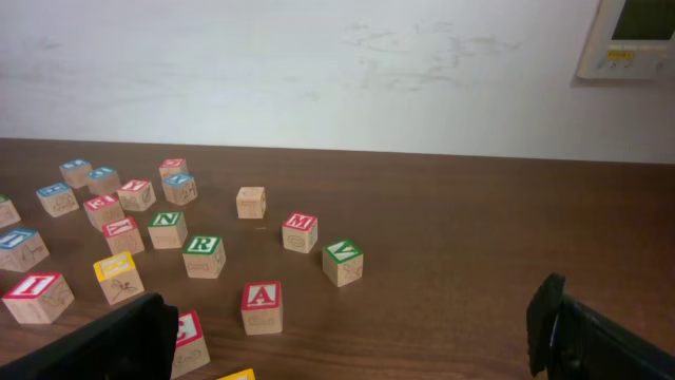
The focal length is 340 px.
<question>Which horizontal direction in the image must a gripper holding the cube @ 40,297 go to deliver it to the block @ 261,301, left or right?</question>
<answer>right</answer>
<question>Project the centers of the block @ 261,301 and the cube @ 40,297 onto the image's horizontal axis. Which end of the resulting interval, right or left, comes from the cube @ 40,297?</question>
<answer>left</answer>
